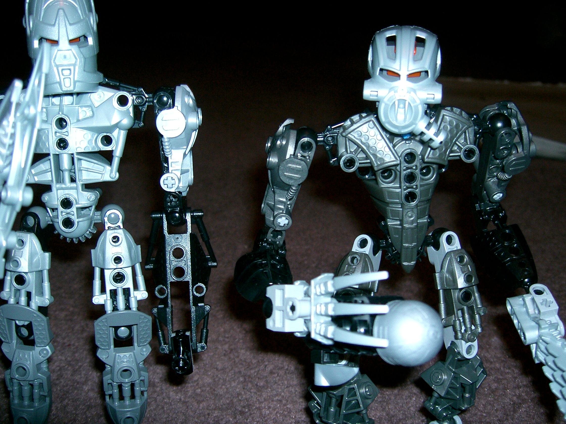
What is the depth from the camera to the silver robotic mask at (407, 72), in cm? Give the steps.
Edges: (402, 26), (402, 133)
Real span parallel to the image plane: about 4.3 cm
Apparent span = 133 - 26 = 107 px
Focal length: about 640 px
Distance from the camera = focal length * real span / apparent span = 640 * 4.3 / 107 = 25.7 cm
